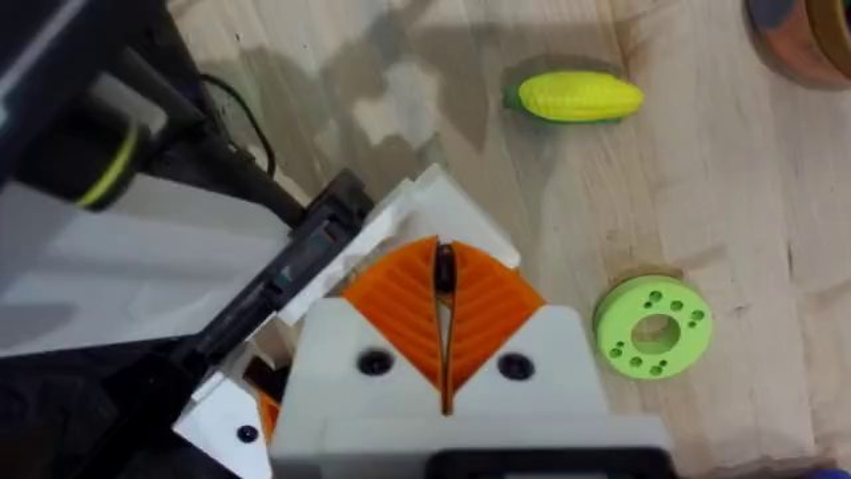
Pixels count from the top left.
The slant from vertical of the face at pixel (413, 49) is 90 deg.
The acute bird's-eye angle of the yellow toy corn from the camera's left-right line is 1 deg.
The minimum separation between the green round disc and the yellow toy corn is 0.121 meters.
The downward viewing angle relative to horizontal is 71 deg.
